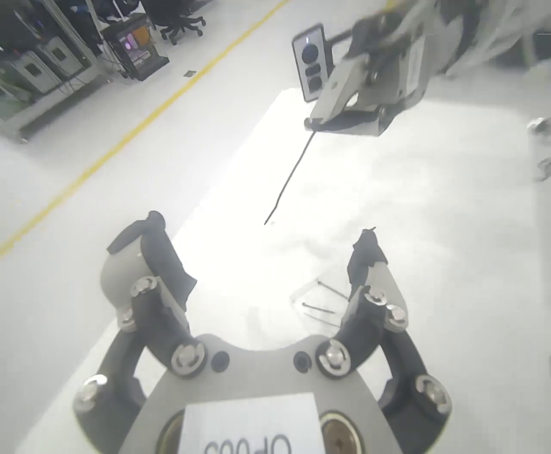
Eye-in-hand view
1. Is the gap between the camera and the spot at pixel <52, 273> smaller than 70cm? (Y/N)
N
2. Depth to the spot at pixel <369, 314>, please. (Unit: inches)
The spot at pixel <369, 314> sits about 2.8in away.
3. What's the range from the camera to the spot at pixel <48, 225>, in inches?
Around 56.0in.
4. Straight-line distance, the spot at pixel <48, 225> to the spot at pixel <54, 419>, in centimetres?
It's about 173.4cm.
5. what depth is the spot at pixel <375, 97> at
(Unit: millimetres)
Depth: 171mm.
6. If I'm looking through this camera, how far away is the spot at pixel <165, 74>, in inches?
Estimated at 90.8in.
